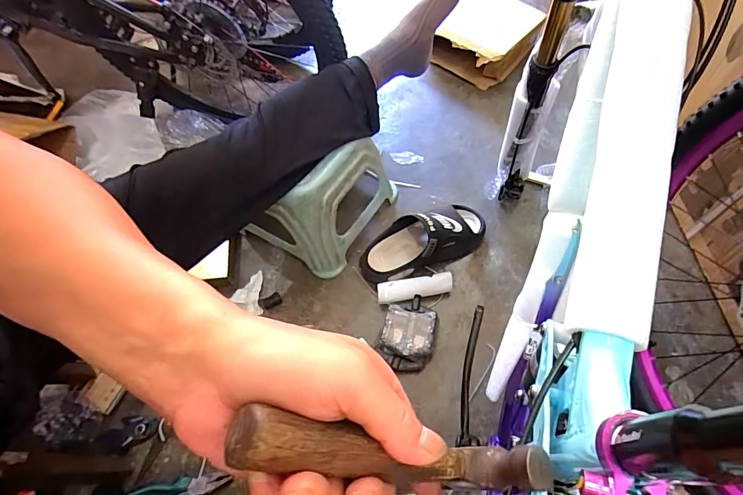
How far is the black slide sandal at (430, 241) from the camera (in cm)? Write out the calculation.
Opposite edges: (359, 266), (483, 219)
Physical size ≈ 27.3 cm
Size in the image = √((483 - 359)² + (266 - 219)²) = 133 px
Focal length ≈ 400 px
Distance = focal length · physical size / size in the image = 400 · 27.3 / 133 = 82.1 cm
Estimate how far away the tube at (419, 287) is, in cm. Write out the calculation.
Opposite edges: (377, 295), (453, 281)
Physical size ≈ 15.3 cm
Size in the image = √((453 - 377)² + (295 - 281)²) = 77 px
Distance = focal length · physical size / size in the image = 400 · 15.3 / 77 = 79.5 cm
